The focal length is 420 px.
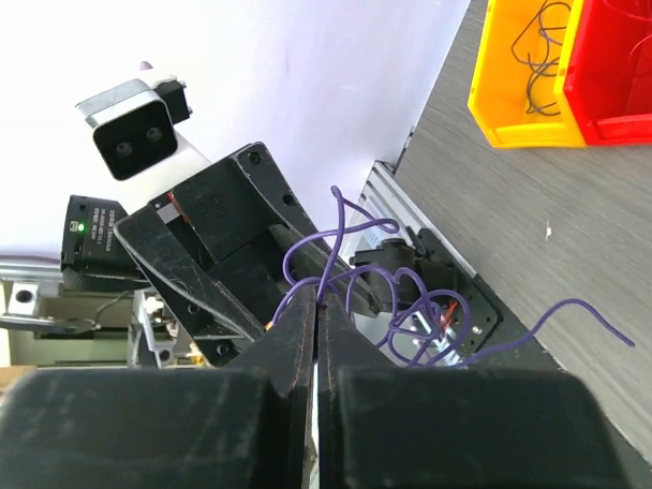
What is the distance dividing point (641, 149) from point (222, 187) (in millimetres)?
374

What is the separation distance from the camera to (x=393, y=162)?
0.813 m

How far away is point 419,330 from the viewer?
0.629 m

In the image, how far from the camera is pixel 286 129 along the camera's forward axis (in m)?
0.719

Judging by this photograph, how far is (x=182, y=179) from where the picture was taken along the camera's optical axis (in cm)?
24.7

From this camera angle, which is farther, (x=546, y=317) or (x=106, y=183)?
(x=106, y=183)

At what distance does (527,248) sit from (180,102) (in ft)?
1.327

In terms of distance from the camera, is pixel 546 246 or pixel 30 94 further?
pixel 30 94

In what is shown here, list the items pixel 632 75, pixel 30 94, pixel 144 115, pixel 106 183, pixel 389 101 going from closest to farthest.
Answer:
pixel 144 115, pixel 632 75, pixel 30 94, pixel 106 183, pixel 389 101

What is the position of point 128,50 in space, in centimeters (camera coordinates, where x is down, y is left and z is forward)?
(-27.0, 27.6, 58.1)

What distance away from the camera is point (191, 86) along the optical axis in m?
0.633

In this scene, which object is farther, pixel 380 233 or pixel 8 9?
pixel 380 233

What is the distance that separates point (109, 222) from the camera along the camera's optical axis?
0.911ft

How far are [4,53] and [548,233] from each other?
708 millimetres

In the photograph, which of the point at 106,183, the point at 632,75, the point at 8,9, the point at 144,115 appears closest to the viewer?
the point at 144,115

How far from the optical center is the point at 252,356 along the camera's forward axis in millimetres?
86

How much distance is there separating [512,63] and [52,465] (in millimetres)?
550

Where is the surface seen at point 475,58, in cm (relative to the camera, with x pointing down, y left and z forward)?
(-26.0, -20.9, 58.4)

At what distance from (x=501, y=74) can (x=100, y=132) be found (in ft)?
1.418

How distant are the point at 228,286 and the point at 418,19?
60.4 cm

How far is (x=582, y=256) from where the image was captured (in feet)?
1.372

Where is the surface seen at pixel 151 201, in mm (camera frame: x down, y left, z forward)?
(-24, 98, 236)

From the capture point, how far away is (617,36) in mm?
365
